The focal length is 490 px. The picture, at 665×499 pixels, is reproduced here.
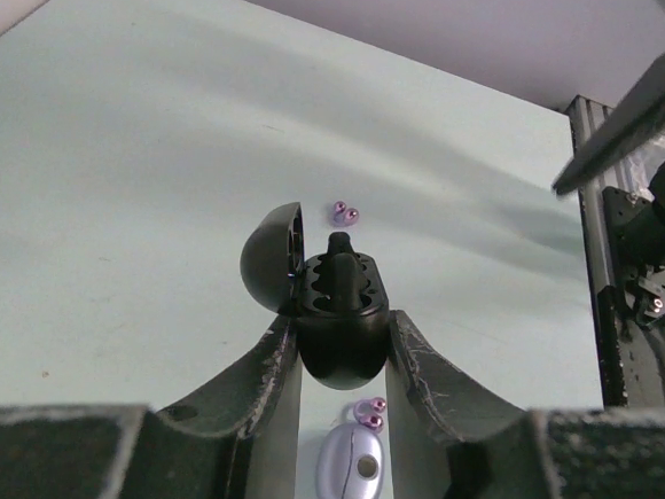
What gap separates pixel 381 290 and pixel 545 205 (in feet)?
1.75

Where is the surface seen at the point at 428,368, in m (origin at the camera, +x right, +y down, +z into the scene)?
(0.019, 0.024, 0.097)

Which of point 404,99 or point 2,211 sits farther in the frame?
point 404,99

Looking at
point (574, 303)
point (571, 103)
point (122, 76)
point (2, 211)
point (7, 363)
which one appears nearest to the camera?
point (7, 363)

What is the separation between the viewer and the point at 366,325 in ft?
0.40

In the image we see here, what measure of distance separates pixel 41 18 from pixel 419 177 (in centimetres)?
48.2

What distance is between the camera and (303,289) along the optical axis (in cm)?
12.8

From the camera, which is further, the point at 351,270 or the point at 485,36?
the point at 485,36

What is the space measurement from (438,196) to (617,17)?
1.315 ft

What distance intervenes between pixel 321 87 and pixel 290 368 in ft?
1.90

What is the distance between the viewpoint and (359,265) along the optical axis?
138mm

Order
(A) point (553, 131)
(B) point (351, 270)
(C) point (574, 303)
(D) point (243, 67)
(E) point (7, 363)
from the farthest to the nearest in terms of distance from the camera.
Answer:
(A) point (553, 131) → (D) point (243, 67) → (C) point (574, 303) → (E) point (7, 363) → (B) point (351, 270)

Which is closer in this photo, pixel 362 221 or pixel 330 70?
pixel 362 221

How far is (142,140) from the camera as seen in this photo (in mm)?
516

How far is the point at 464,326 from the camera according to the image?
0.46 meters

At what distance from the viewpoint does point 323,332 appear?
0.393 ft

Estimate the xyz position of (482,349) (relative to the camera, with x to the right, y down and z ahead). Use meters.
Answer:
(0.139, 0.093, 0.451)

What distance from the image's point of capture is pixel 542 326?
1.586ft

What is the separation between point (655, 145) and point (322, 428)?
0.68 m

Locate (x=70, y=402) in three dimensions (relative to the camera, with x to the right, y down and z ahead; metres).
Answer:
(-0.184, 0.108, 0.352)

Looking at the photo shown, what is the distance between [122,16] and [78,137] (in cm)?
22.7

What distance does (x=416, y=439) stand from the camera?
74 millimetres

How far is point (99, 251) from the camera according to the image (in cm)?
42.8
